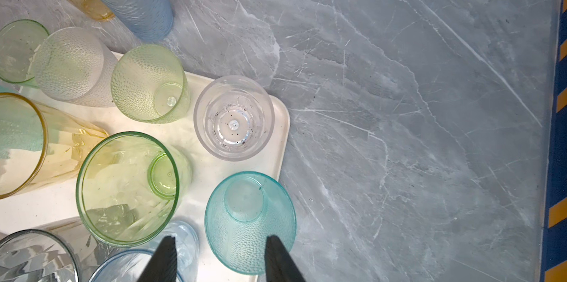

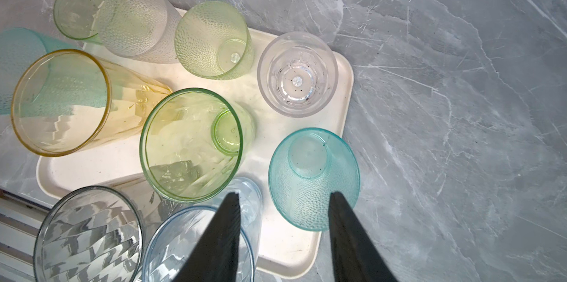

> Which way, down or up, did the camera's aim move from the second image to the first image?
Up
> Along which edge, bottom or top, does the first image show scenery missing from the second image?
Top
